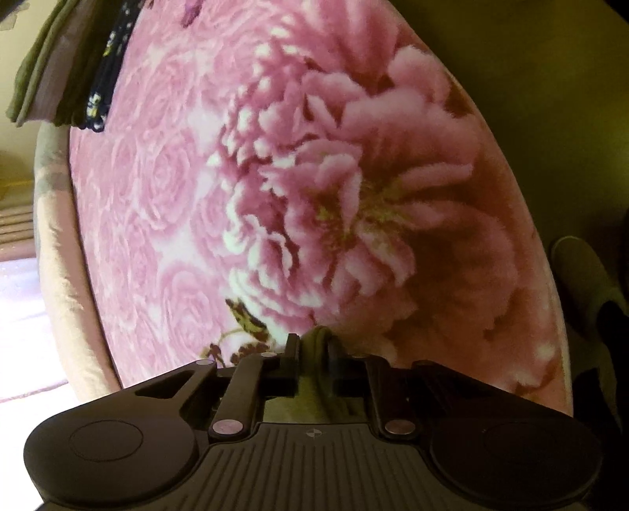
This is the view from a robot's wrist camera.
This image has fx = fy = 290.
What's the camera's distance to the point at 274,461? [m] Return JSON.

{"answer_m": 0.047}

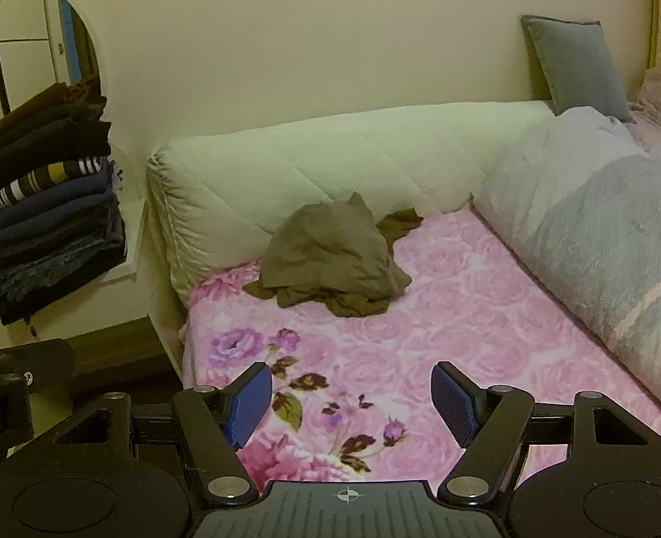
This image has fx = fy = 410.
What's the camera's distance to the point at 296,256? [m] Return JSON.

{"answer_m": 0.930}

